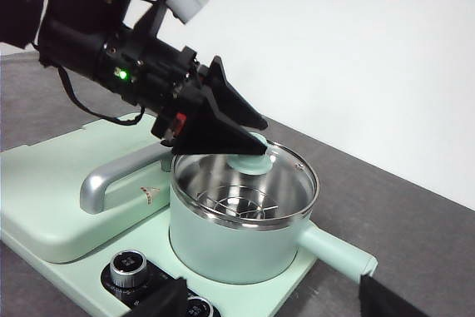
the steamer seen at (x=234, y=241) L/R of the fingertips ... left
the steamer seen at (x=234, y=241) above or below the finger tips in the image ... above
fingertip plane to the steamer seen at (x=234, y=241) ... 212 mm
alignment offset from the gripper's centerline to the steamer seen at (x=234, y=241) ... left by 37 mm, then down by 95 mm
